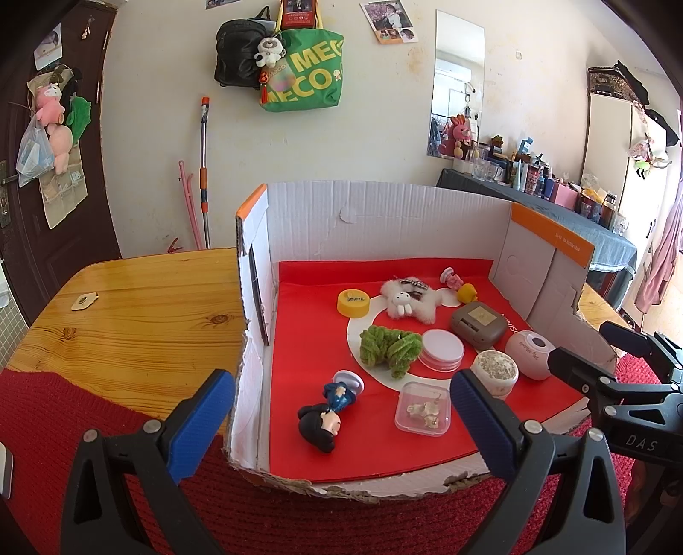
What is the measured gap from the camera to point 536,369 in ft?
0.51

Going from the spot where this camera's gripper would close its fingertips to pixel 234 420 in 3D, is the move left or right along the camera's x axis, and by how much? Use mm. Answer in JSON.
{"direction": "left", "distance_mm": 47}

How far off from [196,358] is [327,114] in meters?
1.15

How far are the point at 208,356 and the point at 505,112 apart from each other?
5.373 feet

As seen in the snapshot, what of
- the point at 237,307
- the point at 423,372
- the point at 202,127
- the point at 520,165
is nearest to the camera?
the point at 423,372

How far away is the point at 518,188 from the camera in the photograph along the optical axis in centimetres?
101.6

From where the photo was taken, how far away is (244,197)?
1.13 metres

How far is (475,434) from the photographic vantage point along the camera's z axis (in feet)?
0.25

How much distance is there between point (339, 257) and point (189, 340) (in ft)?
0.55

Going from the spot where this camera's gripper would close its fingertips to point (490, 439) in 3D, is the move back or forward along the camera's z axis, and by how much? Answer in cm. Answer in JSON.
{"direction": "back", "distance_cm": 6.4}

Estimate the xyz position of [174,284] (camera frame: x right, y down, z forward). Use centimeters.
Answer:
(-21.1, -1.6, 28.0)

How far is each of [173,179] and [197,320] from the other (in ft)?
3.94

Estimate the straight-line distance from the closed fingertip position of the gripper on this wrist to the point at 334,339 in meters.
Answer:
0.08

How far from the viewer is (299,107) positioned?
837 millimetres

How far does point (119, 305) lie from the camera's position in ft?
0.78

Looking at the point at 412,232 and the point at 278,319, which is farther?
the point at 412,232

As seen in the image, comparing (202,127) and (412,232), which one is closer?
(412,232)

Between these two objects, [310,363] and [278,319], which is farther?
[278,319]

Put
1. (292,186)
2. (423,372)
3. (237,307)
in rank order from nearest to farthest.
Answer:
(423,372) < (292,186) < (237,307)

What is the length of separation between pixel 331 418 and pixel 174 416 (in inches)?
3.26

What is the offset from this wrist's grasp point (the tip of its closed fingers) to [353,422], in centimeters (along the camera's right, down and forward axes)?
(0.7, 4.3, 1.8)

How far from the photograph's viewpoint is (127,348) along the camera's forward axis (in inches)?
7.36

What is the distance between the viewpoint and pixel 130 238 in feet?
3.69

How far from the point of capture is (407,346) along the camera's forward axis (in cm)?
17.2

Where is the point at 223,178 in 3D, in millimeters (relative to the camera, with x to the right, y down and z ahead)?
(-562, -557, 1057)

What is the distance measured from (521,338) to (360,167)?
114.8 cm

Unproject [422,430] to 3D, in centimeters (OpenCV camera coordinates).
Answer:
(4.6, 7.8, 13.2)
